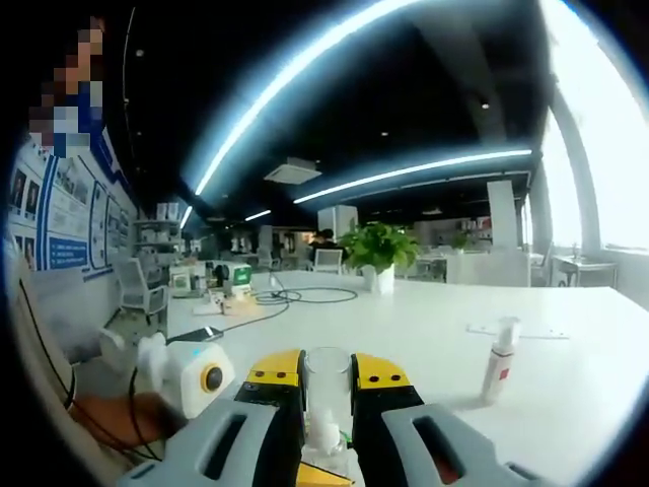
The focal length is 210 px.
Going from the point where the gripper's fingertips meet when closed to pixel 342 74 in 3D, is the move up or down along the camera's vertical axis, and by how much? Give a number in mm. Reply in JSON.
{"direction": "up", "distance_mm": 1823}

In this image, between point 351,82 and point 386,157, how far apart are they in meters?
1.717

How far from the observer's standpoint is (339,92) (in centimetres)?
190.9

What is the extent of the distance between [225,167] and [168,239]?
2.338 m

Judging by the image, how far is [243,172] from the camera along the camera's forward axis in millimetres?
3699

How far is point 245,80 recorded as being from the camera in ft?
5.200

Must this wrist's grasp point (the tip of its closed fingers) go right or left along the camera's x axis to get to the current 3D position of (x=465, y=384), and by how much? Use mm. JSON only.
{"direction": "right", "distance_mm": 193}

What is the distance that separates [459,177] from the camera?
3666 millimetres

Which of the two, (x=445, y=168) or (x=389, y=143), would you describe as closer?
(x=389, y=143)

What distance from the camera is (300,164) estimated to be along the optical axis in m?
3.487

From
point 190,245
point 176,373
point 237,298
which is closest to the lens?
point 176,373

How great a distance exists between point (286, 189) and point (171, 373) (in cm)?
475.4

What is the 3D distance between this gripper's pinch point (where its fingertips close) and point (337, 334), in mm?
405

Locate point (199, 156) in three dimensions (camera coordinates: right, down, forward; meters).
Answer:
(-2.270, -1.603, 2.893)

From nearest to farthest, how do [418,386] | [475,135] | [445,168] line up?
[418,386] → [475,135] → [445,168]

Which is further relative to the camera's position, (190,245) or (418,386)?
(190,245)

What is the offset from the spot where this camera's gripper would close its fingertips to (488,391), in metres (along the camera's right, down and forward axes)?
(0.188, 0.125, 0.050)

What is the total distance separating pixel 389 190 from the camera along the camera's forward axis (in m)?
4.546

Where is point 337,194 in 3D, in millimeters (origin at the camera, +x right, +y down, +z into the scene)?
(97, -1266, 4698)

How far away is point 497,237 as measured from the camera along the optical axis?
3367mm

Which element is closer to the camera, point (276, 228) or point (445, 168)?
point (445, 168)

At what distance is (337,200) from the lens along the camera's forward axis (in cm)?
499.9

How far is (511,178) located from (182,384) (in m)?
5.179

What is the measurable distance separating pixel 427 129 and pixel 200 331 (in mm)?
3198

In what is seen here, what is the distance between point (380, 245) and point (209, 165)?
367.3cm

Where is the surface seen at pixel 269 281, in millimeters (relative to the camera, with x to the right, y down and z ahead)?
(-362, 174, 1182)

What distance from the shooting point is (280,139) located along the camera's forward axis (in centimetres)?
280.3
